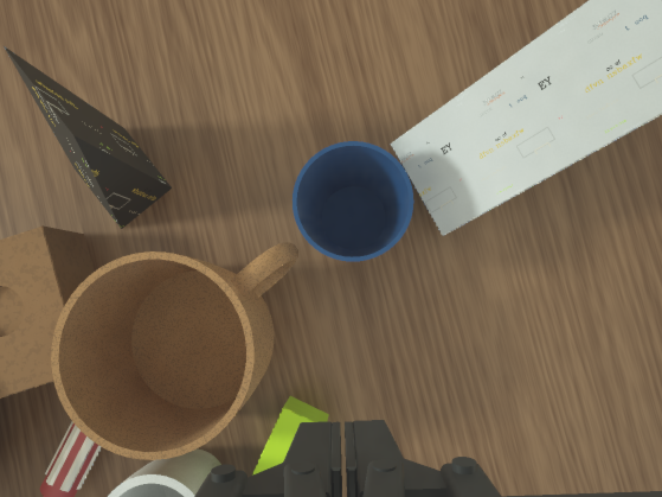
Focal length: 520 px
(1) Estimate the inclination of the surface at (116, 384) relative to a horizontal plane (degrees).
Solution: around 87 deg
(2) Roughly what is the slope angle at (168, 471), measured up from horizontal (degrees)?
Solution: around 89 deg
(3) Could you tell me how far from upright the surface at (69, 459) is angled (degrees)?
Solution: around 83 deg
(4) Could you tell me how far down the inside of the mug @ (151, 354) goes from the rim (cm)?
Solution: around 6.7cm
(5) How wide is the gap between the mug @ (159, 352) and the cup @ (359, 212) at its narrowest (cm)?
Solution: around 0.8cm
